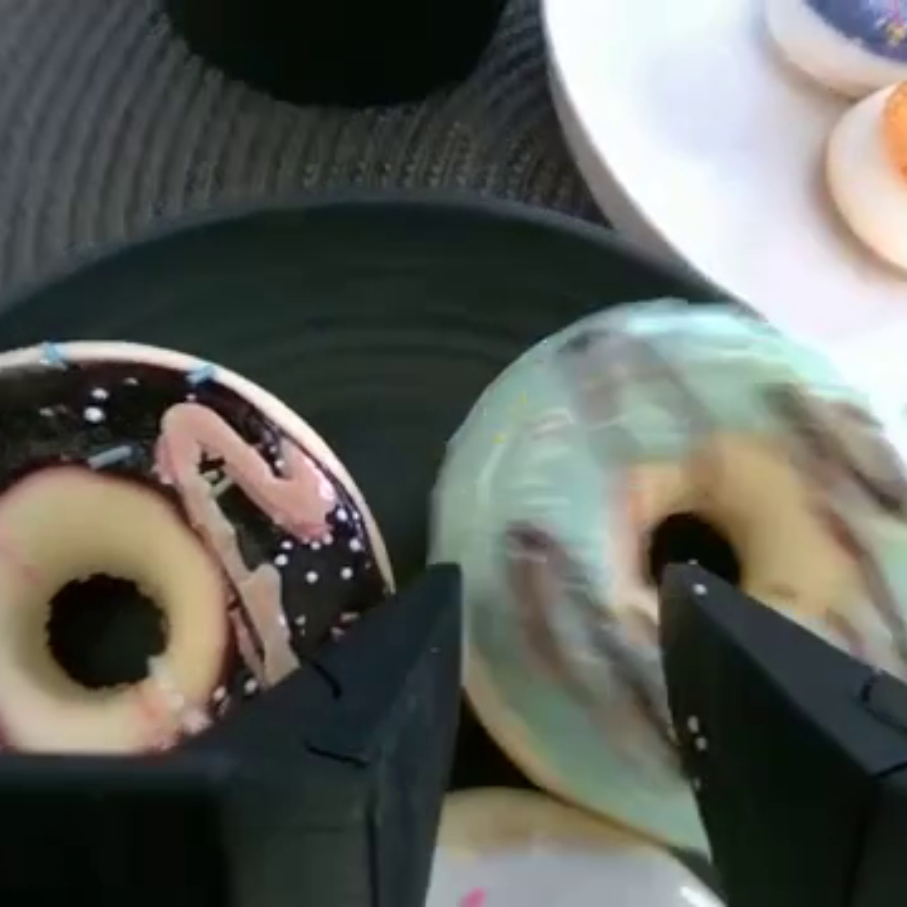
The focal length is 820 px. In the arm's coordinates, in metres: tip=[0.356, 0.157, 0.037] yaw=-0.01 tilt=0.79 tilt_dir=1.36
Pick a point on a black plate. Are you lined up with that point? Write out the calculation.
Black plate: pixel (369, 280)
Going straight down, the gripper lands at: (548, 603)
Offset right in the picture ≈ -0.026 m
Offset up in the picture ≈ 0.062 m
Picture right, in the arm's axes = (cos(yaw), sin(yaw)) = (cos(-0.01), sin(-0.01)) = (1.000, -0.010)
Picture up, in the arm's axes = (-sin(yaw), cos(yaw)) = (0.010, 1.000)
Move = offset right * picture right + offset up * picture up = -0.026 * (1.000, -0.010) + 0.062 * (0.010, 1.000) = (-0.025, 0.062) m
Goal = tip + move = (0.356, 0.157) + (-0.025, 0.062) = (0.331, 0.219) m
Distance to move = sqrt((-0.025)^2 + 0.062^2) = 0.067 m
Lined up (within 0.02 m)? 0.067 >= 0.02, so no
